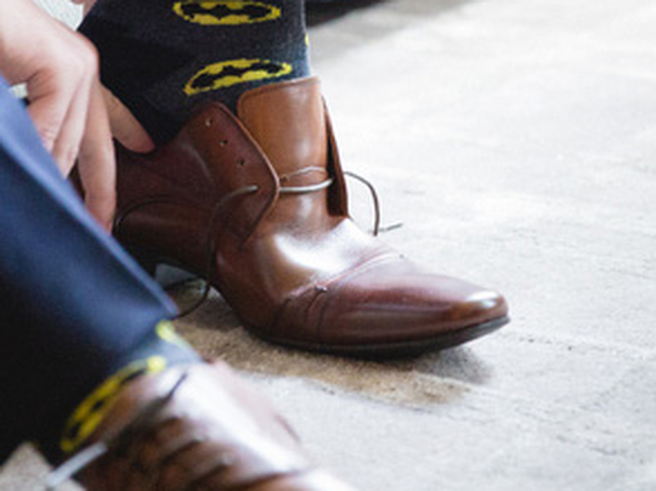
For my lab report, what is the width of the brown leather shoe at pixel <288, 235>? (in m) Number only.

0.101

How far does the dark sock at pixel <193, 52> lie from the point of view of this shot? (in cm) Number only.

132.6

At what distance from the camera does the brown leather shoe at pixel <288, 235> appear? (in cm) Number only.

129.4

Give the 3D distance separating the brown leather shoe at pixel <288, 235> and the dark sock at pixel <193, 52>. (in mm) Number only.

110

